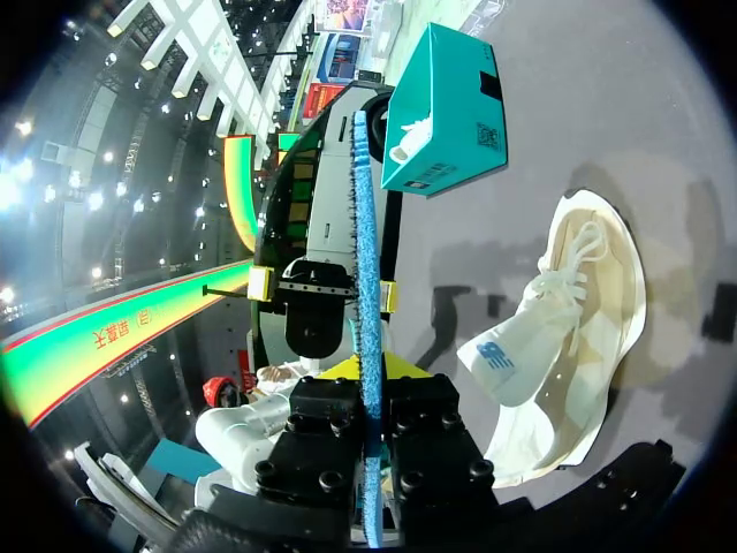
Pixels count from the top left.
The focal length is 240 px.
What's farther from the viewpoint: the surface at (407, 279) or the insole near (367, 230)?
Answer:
surface at (407, 279)
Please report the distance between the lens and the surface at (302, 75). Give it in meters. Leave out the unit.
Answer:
5.49
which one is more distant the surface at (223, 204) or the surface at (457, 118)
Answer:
surface at (223, 204)
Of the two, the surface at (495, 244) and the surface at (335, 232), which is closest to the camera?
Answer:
surface at (495, 244)
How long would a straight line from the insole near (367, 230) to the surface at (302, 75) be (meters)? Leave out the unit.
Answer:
8.16
